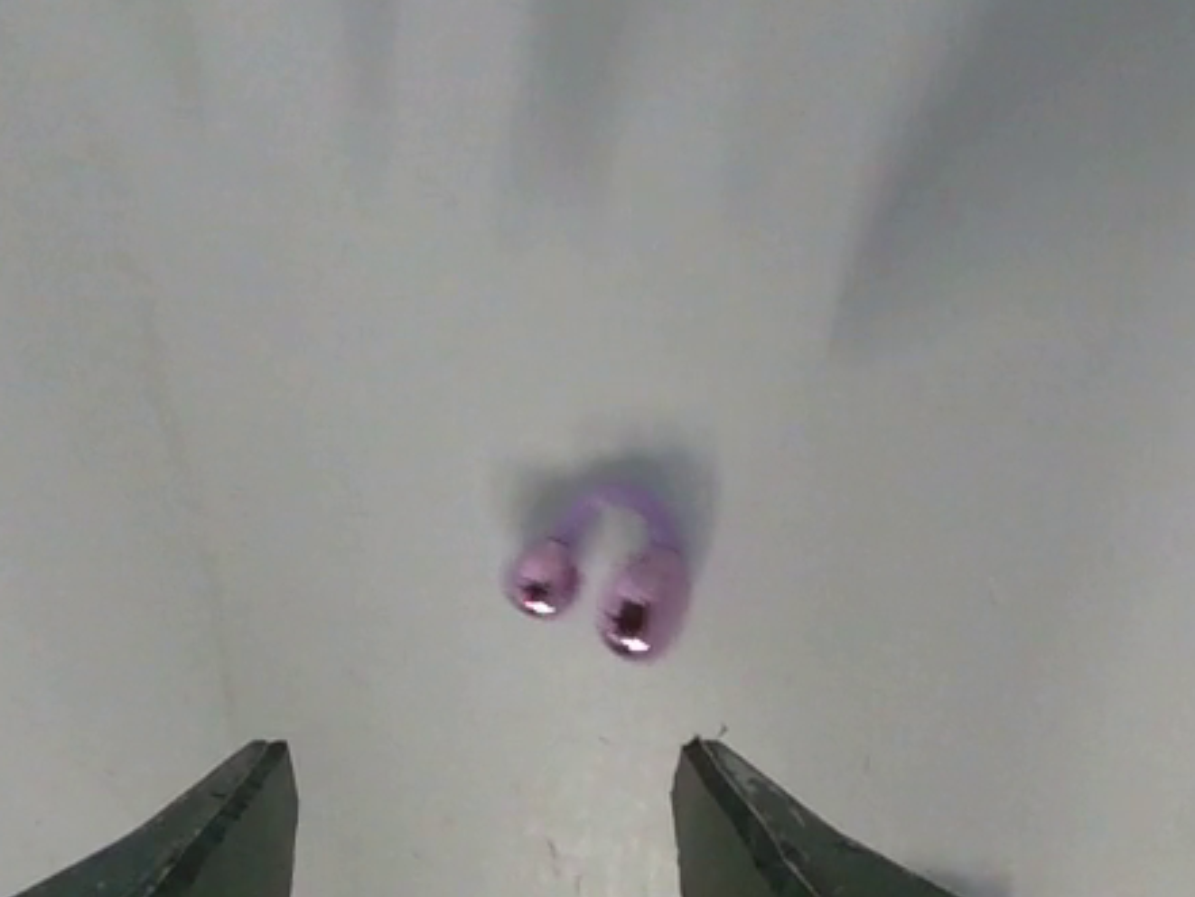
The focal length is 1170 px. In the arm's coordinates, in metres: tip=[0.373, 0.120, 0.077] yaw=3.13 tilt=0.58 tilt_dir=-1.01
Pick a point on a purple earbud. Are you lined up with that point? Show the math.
Purple earbud: at (643, 613)
Where the gripper would land: (601, 596)
Offset right in the image: about 0.008 m
Offset up in the image: about -0.002 m
Image right, in the arm's axes = (cos(yaw), sin(yaw)) = (cos(3.13), sin(3.13)) = (-1.000, 0.012)
Image up, in the arm's axes = (-sin(yaw), cos(yaw)) = (-0.012, -1.000)
Move = offset right * image right + offset up * image up = 0.008 * (-1.000, 0.012) + (-0.002) * (-0.012, -1.000) = (-0.008, 0.002) m
New position = tip + move = (0.373, 0.120) + (-0.008, 0.002) = (0.365, 0.122) m
Distance to move = sqrt((-0.008)^2 + 0.002^2) = 0.008 m
Lined up (within 0.02 m)? 0.008 < 0.02, so yes
